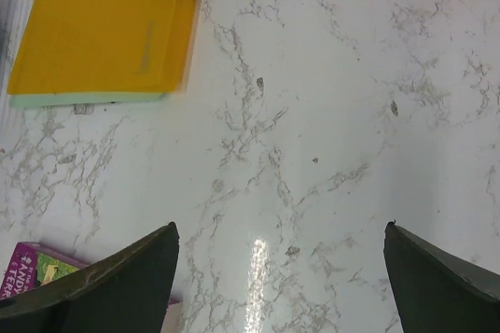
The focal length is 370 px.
If this photo were rotated a quarter turn clockwise, which part would the purple book end up in, top or bottom? Top.
As the camera sees it, are both 'the gripper isn't right of the orange folder' and 'the orange folder isn't left of the gripper' true? No.
The purple book would vanish from the frame earliest under a pan in which direction, right or left? Right.
